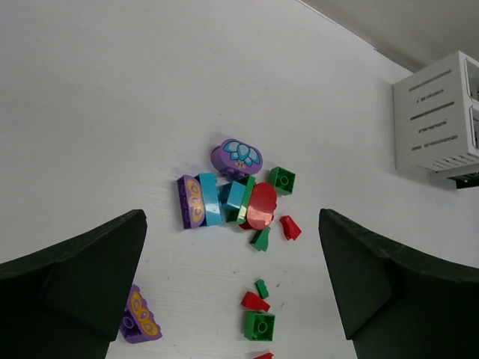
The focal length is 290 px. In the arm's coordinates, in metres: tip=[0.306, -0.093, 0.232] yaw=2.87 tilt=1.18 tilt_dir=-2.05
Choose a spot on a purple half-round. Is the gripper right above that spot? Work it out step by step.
Purple half-round: pixel (236, 160)
Spot straight below the gripper: (151, 238)
Gap right in the picture ~ 0.094 m
Gap up in the picture ~ 0.099 m
Picture right, in the arm's axes = (cos(yaw), sin(yaw)) = (cos(2.87), sin(2.87)) = (-0.963, 0.268)
Picture up, in the arm's axes = (-sin(yaw), cos(yaw)) = (-0.268, -0.963)
Move = gap right * picture right + gap up * picture up = 0.094 * (-0.963, 0.268) + 0.099 * (-0.268, -0.963) = (-0.117, -0.070) m
Target = tip + move = (0.306, -0.093) + (-0.117, -0.070) = (0.189, -0.163) m
Distance to move = sqrt((-0.117)**2 + (-0.070)**2) = 0.136 m
Lined up (within 0.02 m)? 0.136 >= 0.02, so no
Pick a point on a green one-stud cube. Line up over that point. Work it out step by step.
Green one-stud cube: pixel (258, 323)
Spot straight below the gripper: (151, 238)
Gap right in the picture ~ 0.134 m
Gap up in the picture ~ -0.103 m
Picture right, in the arm's axes = (cos(yaw), sin(yaw)) = (cos(2.87), sin(2.87)) = (-0.963, 0.268)
Picture up, in the arm's axes = (-sin(yaw), cos(yaw)) = (-0.268, -0.963)
Move = gap right * picture right + gap up * picture up = 0.134 * (-0.963, 0.268) + (-0.103) * (-0.268, -0.963) = (-0.101, 0.135) m
Target = tip + move = (0.306, -0.093) + (-0.101, 0.135) = (0.205, 0.042) m
Distance to move = sqrt((-0.101)**2 + 0.135**2) = 0.169 m
Already lined up (within 0.02 m)? 0.169 >= 0.02, so no
